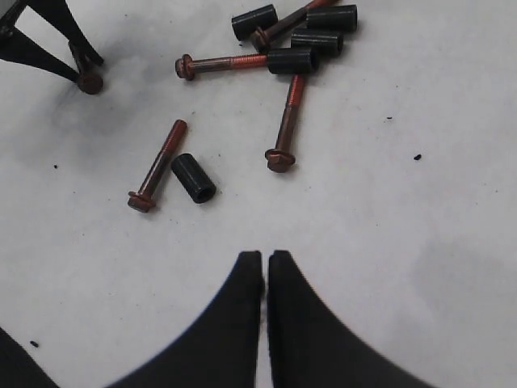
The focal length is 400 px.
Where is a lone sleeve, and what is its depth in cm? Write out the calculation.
Pixel: (195, 179)
Edges: (177, 156), (209, 200)
Size in the image = sqrt((209 - 177)**2 + (200 - 156)**2) = 54 px
Actual size ~ 3.7 cm
Distance from the camera = focal length * actual size / size in the image = 400 * 3.7 / 54 = 27.4 cm
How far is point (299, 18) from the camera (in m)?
0.29
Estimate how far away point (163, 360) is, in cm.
7.0
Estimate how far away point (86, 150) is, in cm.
32.2
